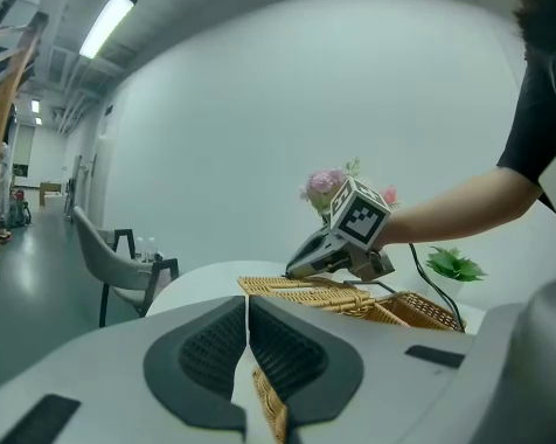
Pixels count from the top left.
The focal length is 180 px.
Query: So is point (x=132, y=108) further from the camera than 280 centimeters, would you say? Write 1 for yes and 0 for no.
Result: 0
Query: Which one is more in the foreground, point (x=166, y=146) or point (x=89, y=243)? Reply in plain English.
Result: It looks like point (x=89, y=243) is nearer.
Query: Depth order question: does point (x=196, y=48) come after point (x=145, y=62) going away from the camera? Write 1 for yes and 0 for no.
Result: 0
